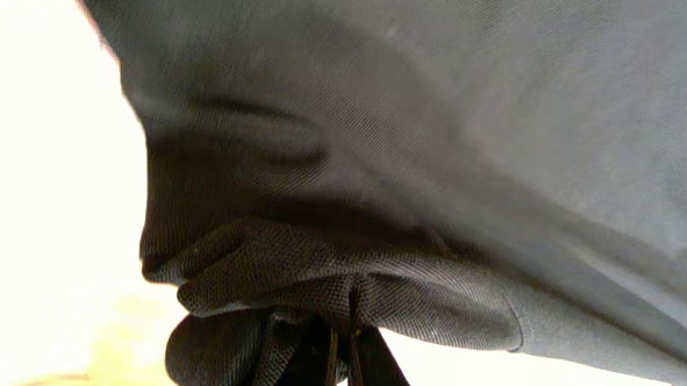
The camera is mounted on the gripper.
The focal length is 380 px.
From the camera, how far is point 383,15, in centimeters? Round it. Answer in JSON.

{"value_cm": 12}

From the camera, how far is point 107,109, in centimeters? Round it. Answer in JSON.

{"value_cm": 11}

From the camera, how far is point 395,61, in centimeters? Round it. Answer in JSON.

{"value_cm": 13}

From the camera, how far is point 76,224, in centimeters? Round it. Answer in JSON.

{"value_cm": 13}

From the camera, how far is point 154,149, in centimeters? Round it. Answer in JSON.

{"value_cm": 12}

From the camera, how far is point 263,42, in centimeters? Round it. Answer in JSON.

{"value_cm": 11}

